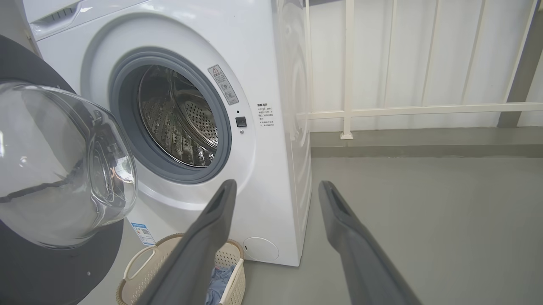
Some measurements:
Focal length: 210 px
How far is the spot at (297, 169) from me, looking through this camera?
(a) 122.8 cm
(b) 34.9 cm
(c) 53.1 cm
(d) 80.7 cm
c
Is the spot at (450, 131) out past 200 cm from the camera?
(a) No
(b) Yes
a
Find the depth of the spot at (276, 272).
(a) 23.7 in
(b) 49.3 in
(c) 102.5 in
a
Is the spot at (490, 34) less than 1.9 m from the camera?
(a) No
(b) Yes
b
